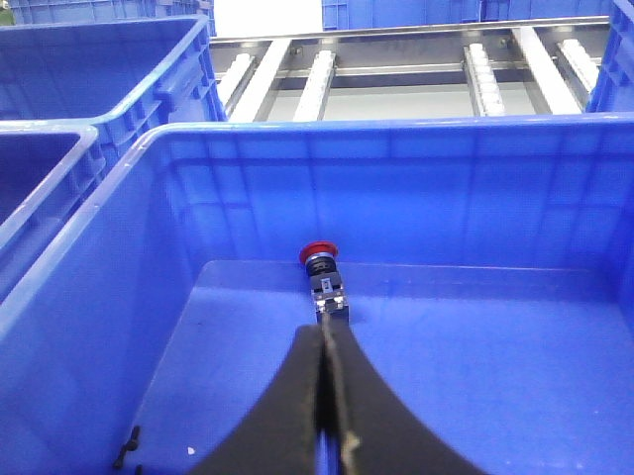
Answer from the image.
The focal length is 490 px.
Query: what sideways move puts the gripper in line with the blue bin at (487, 246)? Roughly is fine.
Result: right: 6 inches
Query: How far is the blue bin at (487, 246) in front of your fingers, counting only the gripper's forward direction? Roughly is fine.
Result: 13 inches
Query: camera to the supply bin at (52, 172) distance pls
Roughly is fine.
Result: 15 inches
